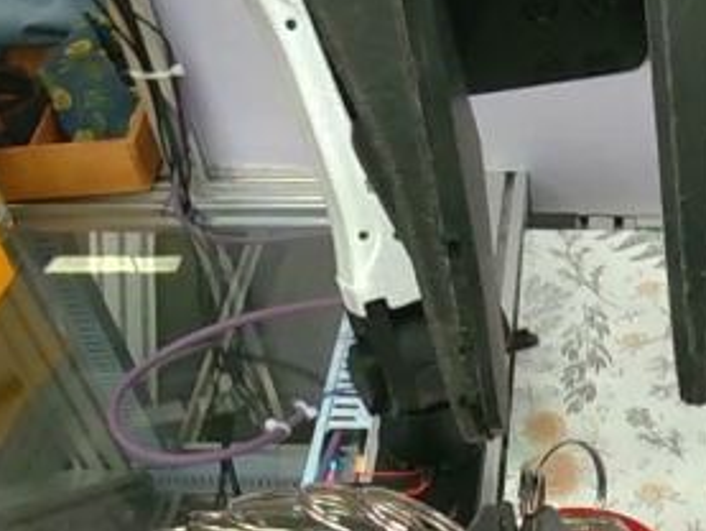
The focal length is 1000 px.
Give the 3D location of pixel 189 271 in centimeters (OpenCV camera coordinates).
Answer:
(-12.9, 0.8, 84.9)

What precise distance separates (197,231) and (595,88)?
0.353 meters

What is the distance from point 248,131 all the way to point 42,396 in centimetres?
29.0

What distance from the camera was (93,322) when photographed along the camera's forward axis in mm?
818

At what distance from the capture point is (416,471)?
2.088ft

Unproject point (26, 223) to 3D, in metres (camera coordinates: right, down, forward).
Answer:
(-0.276, -0.032, 0.930)

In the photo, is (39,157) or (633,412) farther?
(39,157)

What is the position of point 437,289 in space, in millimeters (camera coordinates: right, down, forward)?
(13, 4, 150)

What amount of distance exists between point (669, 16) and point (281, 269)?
0.709m

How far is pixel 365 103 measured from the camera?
0.488 ft

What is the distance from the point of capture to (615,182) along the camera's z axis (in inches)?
33.95

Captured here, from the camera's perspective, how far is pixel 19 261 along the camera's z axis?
0.890 metres

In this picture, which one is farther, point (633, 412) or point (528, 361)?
point (528, 361)

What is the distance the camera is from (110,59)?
95.9cm

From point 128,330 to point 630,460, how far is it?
400 millimetres

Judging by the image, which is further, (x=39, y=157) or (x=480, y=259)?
(x=39, y=157)

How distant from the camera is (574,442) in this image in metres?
0.647

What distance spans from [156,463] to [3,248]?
25.5cm

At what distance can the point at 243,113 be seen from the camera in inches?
35.38

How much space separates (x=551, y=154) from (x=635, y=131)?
0.074 meters

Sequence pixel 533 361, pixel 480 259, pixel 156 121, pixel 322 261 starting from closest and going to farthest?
pixel 480 259 < pixel 533 361 < pixel 322 261 < pixel 156 121

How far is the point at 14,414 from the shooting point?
2.476 ft

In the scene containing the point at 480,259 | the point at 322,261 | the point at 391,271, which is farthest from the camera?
the point at 322,261
